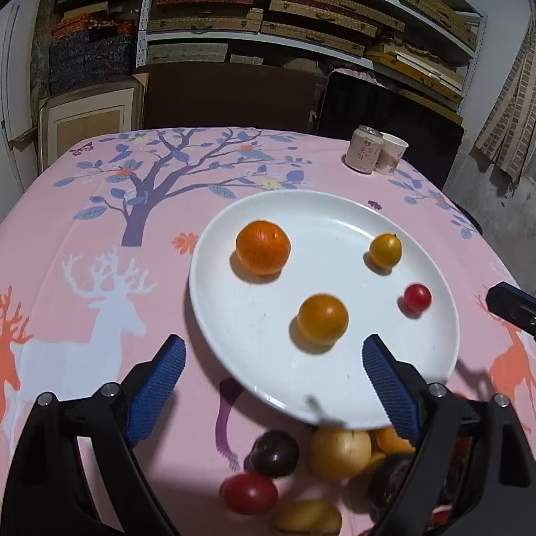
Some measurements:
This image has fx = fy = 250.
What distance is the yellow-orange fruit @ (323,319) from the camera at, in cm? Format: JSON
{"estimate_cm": 17.3}
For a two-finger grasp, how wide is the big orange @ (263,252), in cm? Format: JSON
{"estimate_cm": 4.6}
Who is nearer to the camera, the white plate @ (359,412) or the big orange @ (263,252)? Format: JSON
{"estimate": "white plate"}
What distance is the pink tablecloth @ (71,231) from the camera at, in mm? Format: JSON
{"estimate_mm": 225}
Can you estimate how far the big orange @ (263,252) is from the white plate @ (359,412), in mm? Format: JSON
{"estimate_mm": 141}
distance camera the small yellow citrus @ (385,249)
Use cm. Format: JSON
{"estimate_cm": 24.8}
